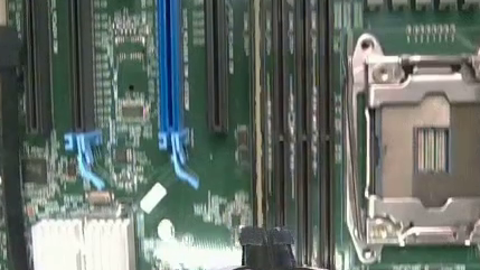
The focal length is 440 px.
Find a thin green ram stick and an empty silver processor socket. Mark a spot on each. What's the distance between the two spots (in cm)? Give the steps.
Thin green ram stick: at (256, 93), depth ≈ 19.9 cm
Empty silver processor socket: at (433, 146), depth ≈ 19.6 cm
Offset across the image ≈ 8.2 cm
Depth offset = 19.9 - 19.6 = 0.3 cm
Distance = sqrt(offset across the image^2 + depth offset^2) = sqrt(8.2^2 + 0.3^2) = 8.2 cm
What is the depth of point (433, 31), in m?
0.196
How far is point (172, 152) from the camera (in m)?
0.189
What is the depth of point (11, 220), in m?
0.201
